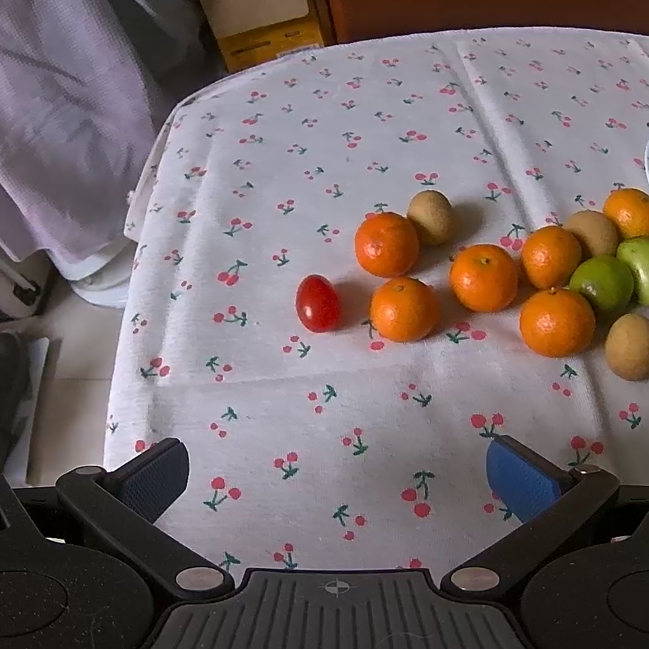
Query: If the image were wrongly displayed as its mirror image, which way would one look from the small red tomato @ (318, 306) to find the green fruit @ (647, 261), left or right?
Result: left
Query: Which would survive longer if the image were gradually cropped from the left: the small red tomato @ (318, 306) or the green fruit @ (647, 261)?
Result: the green fruit
